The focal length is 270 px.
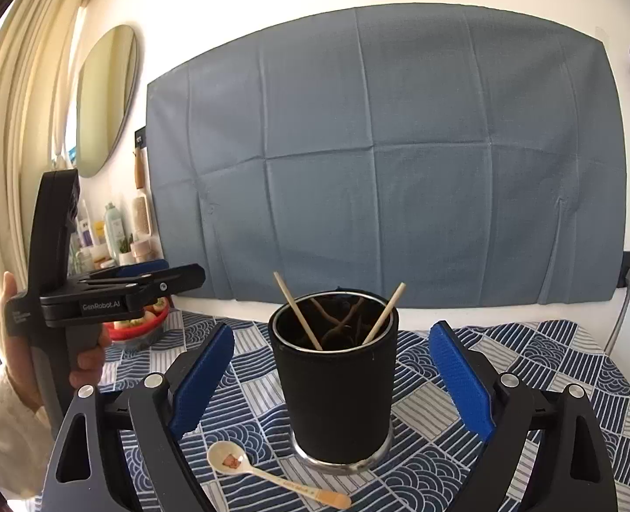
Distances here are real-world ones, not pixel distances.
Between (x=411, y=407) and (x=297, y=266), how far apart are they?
34.6 cm

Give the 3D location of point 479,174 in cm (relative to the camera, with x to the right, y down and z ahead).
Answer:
(27.8, -13.8, 38.0)

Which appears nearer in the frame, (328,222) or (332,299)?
(332,299)

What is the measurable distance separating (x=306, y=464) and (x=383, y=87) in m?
0.549

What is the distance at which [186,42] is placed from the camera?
467 millimetres

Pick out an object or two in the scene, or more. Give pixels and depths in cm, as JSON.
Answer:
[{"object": "black utensil cup", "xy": [336, 395], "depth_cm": 17.8}, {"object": "blue patterned tablecloth", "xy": [526, 368], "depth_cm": 27.8}]

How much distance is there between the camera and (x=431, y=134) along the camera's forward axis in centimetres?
38.9

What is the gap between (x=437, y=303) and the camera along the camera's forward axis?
0.474 m

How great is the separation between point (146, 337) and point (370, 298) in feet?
1.401

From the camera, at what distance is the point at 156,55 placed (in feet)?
1.649

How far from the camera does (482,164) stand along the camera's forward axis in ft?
1.227

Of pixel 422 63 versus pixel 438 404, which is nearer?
pixel 438 404

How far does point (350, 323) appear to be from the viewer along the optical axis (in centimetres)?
25.7

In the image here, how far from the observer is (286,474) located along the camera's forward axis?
0.206 m

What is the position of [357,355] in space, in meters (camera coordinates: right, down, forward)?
(0.028, 0.066, 0.169)

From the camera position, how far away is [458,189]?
40.1 cm

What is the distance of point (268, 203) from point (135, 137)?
496 millimetres

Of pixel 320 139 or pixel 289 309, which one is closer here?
pixel 289 309
